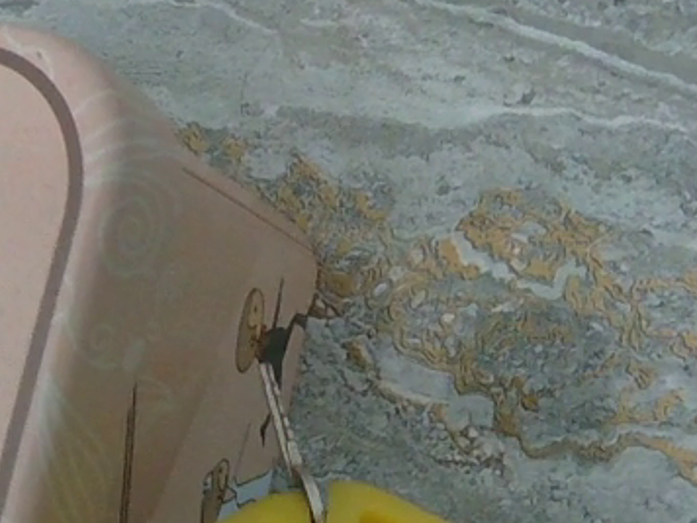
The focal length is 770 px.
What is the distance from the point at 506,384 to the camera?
139 millimetres

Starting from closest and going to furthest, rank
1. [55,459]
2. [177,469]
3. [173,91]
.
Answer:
[55,459], [177,469], [173,91]

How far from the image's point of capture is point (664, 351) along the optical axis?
135mm

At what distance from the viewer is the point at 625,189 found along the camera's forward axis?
0.460ft

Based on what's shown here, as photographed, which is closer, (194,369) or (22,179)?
(22,179)

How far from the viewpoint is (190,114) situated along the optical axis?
16.0 centimetres

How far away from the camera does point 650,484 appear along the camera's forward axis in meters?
0.133

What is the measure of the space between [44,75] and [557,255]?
9.9 cm

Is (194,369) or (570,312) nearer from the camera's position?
(194,369)

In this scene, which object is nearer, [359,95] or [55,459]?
[55,459]

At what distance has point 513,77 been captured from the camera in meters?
0.147

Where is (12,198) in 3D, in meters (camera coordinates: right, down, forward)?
(-0.030, -0.006, 0.067)

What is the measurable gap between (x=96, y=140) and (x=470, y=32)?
10.1cm

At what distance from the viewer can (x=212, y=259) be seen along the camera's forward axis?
9.2 cm

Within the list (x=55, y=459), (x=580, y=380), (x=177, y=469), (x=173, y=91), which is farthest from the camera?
(x=173, y=91)

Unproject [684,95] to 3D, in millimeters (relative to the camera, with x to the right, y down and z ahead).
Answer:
(61, -30, 140)

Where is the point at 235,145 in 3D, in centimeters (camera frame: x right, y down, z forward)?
(-2.3, -2.4, 15.7)

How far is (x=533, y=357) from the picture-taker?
13.9 cm

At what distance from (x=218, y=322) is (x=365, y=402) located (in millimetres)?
54

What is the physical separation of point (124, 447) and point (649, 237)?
100 mm

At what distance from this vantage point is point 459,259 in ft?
0.474

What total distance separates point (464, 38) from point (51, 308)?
4.27 inches

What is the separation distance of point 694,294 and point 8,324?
0.372ft
